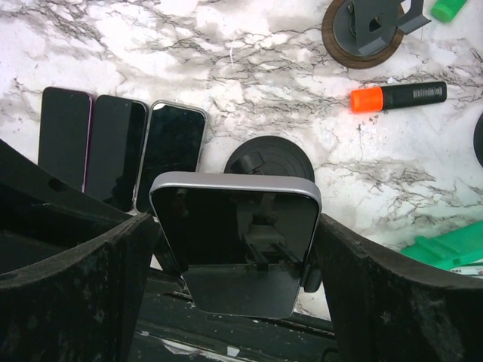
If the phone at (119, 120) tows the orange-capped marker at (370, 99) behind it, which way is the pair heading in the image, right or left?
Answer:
left
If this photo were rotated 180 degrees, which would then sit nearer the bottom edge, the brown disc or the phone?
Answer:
the brown disc
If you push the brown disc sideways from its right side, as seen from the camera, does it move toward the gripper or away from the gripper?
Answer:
toward the gripper
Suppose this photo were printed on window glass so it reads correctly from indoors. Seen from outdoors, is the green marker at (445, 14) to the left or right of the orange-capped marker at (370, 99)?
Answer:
left
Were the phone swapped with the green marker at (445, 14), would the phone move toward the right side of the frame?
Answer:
yes
